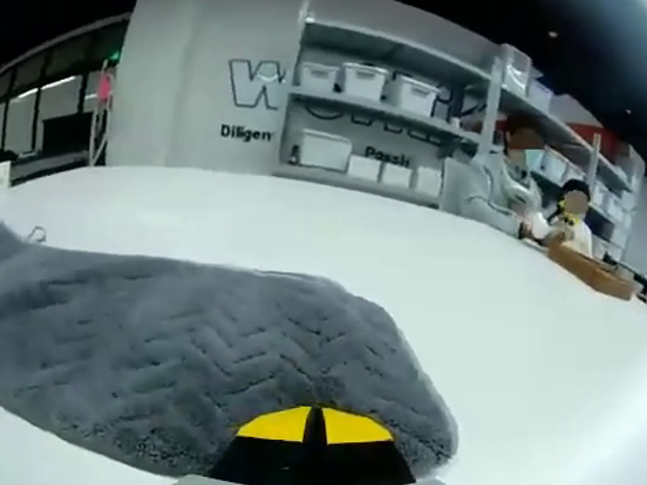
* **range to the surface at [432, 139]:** 2.5 m
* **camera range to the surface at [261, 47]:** 2.1 m
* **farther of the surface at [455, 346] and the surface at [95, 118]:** The surface at [95, 118]
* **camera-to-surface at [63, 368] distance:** 0.1 m
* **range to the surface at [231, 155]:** 2.4 m
